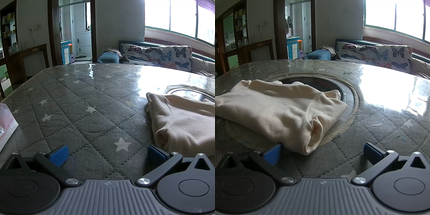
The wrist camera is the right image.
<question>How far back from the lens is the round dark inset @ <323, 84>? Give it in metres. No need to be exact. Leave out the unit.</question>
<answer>0.33</answer>
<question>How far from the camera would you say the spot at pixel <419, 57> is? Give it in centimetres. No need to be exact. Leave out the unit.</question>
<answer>136</answer>
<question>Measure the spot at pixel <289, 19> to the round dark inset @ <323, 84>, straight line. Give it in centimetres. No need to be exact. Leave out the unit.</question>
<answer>384</answer>
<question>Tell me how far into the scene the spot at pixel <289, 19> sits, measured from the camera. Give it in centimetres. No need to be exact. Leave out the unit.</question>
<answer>296</answer>
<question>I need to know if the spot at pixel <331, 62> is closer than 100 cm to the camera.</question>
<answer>Yes</answer>
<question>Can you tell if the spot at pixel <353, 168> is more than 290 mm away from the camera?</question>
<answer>No</answer>
